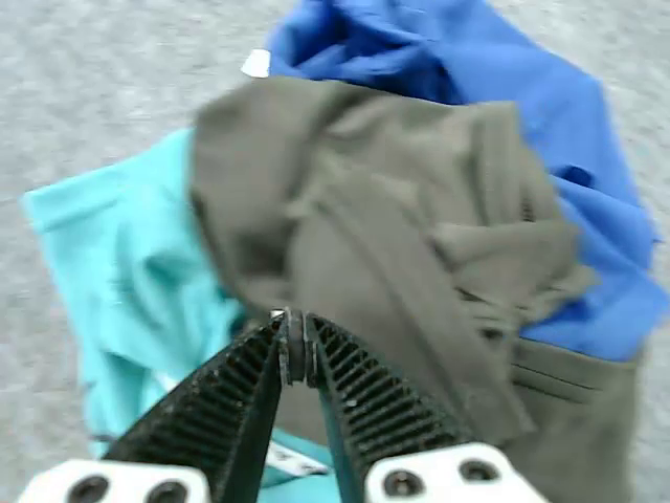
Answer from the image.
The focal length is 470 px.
What distance separates the point at column 191, row 288 from the camera, in inches? Leave out the unit.
8.5

Report the point-to-point distance between the point at column 191, row 288 and the point at column 193, row 441. Report lengths in inches. Leave out the unit.
5.4

Please tell me the depth of the point at column 47, row 323 as seen from the camera. Report lengths in inches. Leave out the unit.
9.4

Need to know the nearer one: the point at column 634, row 483 or the point at column 295, row 370.
point at column 295, row 370

What's the straight distance from the point at column 334, row 355 over to the point at column 634, row 483, in inches? Leave out the unit.
7.9

What's the spatial distance between the point at column 295, row 370 and the point at column 641, row 467, in inches? Leave out the unit.
7.9

